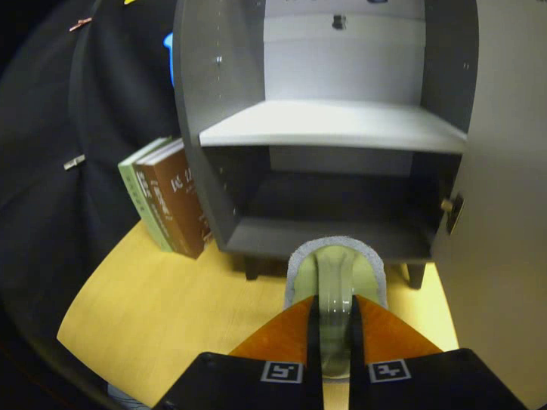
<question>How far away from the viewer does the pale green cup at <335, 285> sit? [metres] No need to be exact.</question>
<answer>Looks like 0.14 m.</answer>
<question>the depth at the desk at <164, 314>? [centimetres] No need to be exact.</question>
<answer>Around 42 cm.</answer>
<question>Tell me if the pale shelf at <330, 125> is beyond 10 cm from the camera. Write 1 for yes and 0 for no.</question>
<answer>1</answer>
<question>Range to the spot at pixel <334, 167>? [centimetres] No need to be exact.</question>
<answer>58 cm, roughly.</answer>
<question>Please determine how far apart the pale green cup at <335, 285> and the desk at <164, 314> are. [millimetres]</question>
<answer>About 429 mm apart.</answer>
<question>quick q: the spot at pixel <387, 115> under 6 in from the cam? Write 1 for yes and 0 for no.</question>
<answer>0</answer>
